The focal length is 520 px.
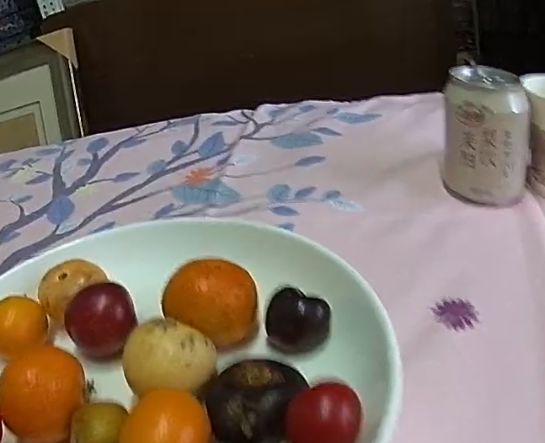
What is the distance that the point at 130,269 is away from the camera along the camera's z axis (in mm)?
312

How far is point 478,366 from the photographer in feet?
0.772

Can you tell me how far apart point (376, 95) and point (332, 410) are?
998 millimetres

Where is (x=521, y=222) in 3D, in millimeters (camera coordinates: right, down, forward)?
(178, -8, 343)

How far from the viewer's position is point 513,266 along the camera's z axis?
300 mm

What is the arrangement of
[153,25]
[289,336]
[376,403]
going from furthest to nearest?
[153,25]
[289,336]
[376,403]

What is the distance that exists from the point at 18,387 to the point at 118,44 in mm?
1032

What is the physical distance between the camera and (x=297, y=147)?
1.536ft

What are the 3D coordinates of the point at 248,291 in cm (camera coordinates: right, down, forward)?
(-1.1, 3.3, 24.4)

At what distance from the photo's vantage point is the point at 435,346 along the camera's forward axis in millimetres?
250

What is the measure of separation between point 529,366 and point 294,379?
0.407 feet

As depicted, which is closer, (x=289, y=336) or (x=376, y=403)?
(x=376, y=403)

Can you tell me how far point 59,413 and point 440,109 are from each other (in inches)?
18.56

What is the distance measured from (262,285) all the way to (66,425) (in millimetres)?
129

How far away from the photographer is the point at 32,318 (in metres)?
0.257

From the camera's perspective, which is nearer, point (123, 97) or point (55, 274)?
point (55, 274)

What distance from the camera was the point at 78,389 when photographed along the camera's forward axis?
0.666ft

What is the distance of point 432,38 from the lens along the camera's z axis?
1021mm

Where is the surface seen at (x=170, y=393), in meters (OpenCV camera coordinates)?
(-0.039, 0.066, 0.190)

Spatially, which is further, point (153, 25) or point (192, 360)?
point (153, 25)

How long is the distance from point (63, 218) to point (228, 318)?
0.250 m

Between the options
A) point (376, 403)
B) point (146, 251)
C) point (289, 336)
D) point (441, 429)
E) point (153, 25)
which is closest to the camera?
point (376, 403)

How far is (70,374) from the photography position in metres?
0.203
